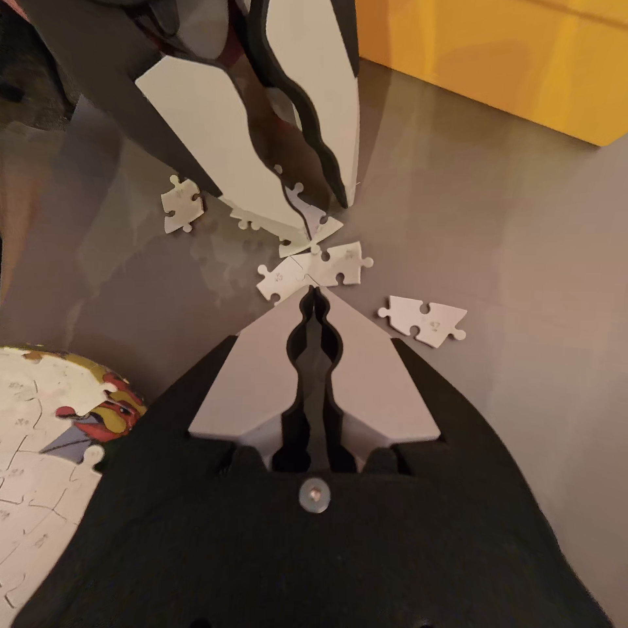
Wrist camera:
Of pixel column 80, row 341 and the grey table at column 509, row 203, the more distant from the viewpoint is pixel column 80, row 341.
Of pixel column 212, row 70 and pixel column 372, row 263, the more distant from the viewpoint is pixel column 372, row 263.
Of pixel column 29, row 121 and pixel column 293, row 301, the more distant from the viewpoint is pixel column 29, row 121.
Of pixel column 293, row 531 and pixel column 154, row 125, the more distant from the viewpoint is pixel column 154, row 125.
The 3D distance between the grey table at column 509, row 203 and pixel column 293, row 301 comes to 0.133 m.
